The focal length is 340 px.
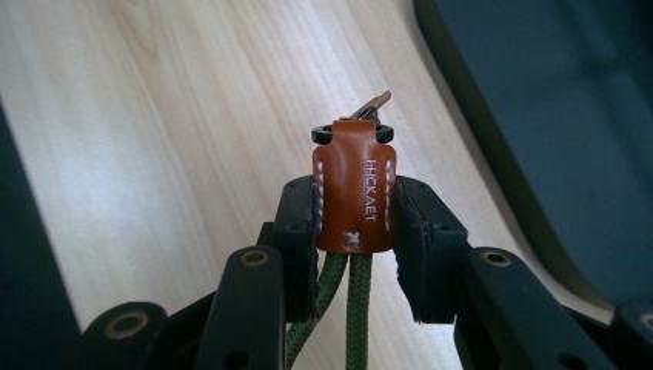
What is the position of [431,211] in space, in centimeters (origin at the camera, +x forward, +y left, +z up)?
(8.0, -2.5, -0.7)

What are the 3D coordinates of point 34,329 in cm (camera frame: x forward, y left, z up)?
(19.6, 17.2, -8.5)

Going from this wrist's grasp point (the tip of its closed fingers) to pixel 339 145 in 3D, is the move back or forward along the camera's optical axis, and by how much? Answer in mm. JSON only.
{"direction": "back", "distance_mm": 24}

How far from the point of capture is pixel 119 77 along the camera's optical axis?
0.21m

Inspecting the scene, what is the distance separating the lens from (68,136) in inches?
8.24

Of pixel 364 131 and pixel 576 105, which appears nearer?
pixel 364 131

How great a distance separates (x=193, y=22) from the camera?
219mm

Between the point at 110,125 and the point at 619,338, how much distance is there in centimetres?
25.0

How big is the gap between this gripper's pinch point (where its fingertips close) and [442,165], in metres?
0.12

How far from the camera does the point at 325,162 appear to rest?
0.298ft

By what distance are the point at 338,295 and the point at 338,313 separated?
11mm

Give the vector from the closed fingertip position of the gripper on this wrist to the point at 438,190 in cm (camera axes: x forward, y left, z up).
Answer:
(9.6, -6.1, 0.3)

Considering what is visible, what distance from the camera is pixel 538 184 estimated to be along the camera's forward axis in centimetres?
20.9

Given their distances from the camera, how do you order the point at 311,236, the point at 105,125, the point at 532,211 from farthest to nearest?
the point at 105,125 > the point at 532,211 > the point at 311,236

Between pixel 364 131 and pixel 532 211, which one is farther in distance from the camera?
pixel 532 211

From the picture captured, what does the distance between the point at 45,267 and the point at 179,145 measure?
0.353 feet

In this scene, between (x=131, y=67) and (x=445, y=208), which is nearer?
(x=445, y=208)

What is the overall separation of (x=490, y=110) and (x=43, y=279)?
27.9 cm

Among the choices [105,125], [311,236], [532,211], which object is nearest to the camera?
[311,236]

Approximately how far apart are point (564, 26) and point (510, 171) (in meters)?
0.12

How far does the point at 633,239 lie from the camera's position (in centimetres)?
20.5

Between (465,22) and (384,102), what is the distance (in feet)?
0.28

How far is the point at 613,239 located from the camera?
205 mm

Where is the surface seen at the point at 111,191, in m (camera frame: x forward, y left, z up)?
(0.206, 0.132, -0.005)

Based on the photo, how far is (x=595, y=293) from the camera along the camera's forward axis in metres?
0.19

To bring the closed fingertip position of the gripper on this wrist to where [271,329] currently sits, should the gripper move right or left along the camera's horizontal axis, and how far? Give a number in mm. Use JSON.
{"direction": "left", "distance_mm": 17}

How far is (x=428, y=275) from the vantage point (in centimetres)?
7.5
